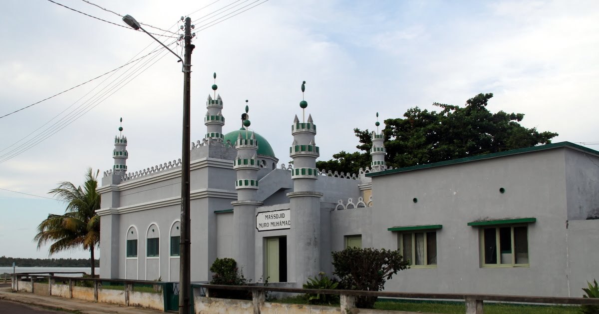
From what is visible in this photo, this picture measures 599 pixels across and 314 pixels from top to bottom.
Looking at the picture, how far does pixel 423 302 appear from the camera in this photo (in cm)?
1714

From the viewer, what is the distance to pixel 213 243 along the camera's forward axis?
25.3 metres

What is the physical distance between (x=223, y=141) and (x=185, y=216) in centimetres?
1531

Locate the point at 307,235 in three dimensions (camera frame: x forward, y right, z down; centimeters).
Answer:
(2014, 28, 266)

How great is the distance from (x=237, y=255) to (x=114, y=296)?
4757 mm

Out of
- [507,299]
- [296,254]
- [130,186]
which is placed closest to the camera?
[507,299]

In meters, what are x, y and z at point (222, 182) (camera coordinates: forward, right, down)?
(26.14, -3.35, 1.11)

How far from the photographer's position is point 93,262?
37469mm

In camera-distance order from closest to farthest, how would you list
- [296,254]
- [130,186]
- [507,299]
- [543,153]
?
[507,299] → [543,153] → [296,254] → [130,186]

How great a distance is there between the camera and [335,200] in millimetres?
27656

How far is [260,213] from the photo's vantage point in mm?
22703

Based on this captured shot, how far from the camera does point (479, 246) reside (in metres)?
16.4

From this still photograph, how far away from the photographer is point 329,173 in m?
27.6

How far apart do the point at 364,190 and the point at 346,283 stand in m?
12.6

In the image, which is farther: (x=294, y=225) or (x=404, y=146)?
(x=404, y=146)

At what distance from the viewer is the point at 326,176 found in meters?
27.3

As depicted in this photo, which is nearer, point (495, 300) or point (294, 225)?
point (495, 300)

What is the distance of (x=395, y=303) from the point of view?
17.3 m

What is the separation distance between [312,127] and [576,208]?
30.2ft

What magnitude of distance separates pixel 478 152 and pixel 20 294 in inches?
1080

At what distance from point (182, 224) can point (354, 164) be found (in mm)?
28755

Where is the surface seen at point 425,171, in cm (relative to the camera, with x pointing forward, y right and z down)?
(1808, 381, 45)

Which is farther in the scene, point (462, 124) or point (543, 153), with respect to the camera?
point (462, 124)
